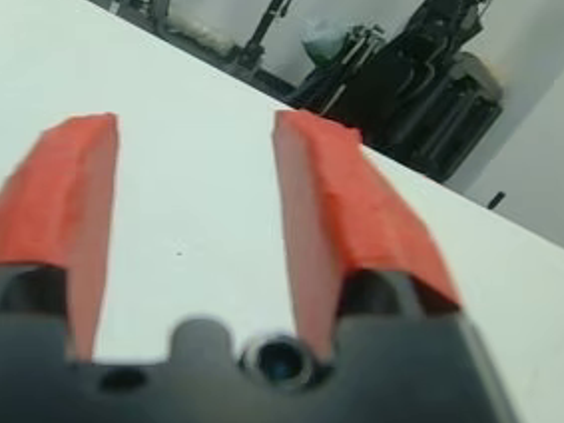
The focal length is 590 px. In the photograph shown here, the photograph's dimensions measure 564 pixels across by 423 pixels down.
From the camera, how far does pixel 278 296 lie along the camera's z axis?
0.34 m

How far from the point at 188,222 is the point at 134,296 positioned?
8.7 centimetres

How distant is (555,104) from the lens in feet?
9.00

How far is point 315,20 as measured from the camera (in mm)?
3102

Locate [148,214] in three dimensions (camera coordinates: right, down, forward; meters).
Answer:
(-0.075, 0.002, 0.329)

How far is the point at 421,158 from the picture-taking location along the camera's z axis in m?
2.99

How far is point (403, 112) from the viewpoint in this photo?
239.2cm

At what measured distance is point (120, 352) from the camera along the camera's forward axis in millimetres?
235

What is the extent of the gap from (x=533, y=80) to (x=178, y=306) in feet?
9.57

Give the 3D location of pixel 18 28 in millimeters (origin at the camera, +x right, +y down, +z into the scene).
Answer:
(-211, -147, 448)

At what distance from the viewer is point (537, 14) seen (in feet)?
10.11

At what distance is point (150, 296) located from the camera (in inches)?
10.75

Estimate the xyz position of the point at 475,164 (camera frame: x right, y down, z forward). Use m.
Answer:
(0.904, -0.227, 2.992)

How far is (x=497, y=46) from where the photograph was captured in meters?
3.20
